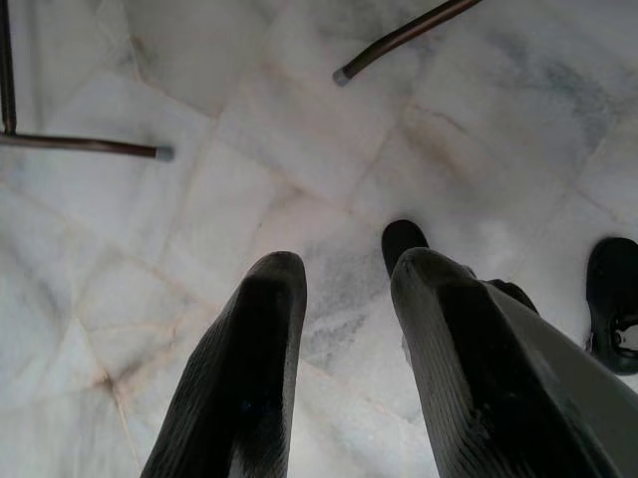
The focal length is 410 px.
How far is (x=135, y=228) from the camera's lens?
0.733 metres

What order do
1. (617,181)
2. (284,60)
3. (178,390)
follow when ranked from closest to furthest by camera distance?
(178,390)
(617,181)
(284,60)

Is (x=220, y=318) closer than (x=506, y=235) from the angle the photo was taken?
Yes

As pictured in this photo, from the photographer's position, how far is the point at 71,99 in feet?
2.586

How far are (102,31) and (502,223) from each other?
0.818 m

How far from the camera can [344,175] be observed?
661mm

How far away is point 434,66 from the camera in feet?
2.092

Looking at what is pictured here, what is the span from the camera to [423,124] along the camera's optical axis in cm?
64.0

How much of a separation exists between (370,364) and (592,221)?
0.402 meters

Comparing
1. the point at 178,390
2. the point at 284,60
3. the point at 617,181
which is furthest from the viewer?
the point at 284,60

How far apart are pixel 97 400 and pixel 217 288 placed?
327 millimetres

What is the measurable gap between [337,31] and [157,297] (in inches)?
21.82

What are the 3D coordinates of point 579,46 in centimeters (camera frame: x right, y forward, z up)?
(39.1, 60.7, 29.3)

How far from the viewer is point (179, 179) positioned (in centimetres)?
71.4

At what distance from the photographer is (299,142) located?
67.4 cm

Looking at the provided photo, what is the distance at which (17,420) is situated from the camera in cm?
78.3

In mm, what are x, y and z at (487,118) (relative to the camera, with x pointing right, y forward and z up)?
(259, 625, 189)

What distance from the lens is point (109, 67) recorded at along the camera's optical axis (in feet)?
2.516

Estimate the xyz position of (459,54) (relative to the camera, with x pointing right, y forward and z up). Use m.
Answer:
(0.216, 0.632, 0.292)

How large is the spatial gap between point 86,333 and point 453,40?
0.822m

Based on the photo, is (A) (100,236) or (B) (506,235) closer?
(B) (506,235)

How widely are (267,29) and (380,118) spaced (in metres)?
0.251
